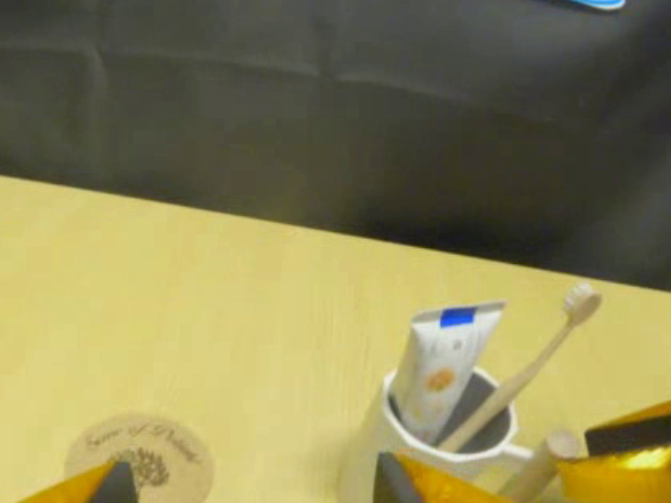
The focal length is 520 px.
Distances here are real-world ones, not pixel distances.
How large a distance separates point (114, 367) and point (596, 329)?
21.60 inches

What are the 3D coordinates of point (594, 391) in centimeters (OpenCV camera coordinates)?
(28.8, 17.1, 48.5)

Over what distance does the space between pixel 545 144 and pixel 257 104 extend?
43.2cm

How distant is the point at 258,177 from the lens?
0.734m

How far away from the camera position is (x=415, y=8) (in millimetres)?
627

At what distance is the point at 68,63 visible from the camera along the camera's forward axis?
65.7cm

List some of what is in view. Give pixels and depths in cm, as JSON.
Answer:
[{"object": "cup", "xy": [417, 442], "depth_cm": 26.3}, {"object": "coaster", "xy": [140, 447], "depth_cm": 29.2}]

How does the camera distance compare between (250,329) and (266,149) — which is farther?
(266,149)

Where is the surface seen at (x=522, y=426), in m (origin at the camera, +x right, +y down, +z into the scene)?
(0.179, 0.183, 0.427)

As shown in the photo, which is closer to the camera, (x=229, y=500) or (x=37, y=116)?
(x=229, y=500)

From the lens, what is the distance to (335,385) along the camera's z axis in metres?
0.394

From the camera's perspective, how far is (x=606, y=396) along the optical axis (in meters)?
0.481

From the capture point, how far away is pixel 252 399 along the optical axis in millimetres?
358

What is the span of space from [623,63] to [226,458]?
78.0 centimetres

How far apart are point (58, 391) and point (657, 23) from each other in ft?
3.025

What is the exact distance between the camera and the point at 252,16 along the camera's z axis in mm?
637

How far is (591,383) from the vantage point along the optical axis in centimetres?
49.5

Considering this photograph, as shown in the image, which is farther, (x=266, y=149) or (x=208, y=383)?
(x=266, y=149)
